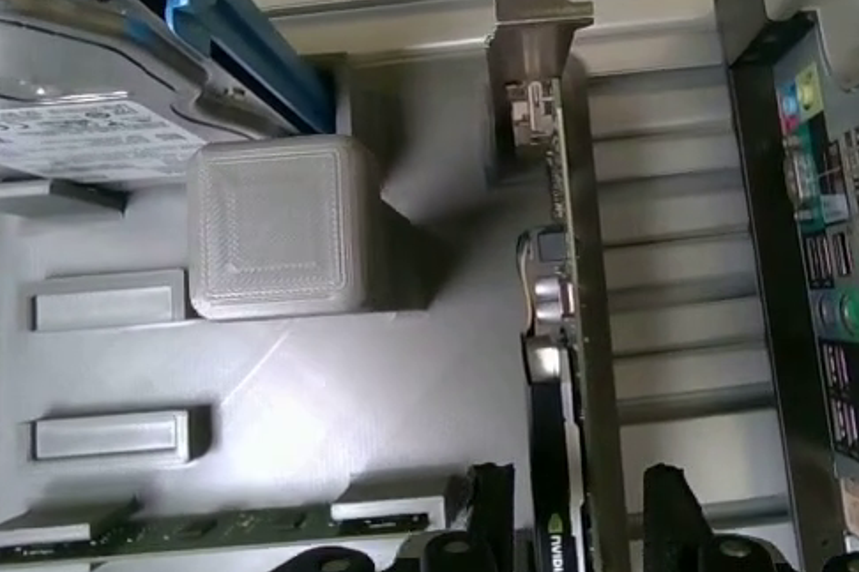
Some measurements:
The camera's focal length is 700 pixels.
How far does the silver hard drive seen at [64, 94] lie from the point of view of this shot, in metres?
about 0.148 m
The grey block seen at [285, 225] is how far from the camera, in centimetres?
about 10.8 cm
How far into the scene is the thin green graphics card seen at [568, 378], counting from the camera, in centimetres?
about 17.0 cm
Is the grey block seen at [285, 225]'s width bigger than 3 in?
no
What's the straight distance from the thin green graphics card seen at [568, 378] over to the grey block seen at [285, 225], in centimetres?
about 8.7 cm
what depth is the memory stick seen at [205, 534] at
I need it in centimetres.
about 22.1 cm
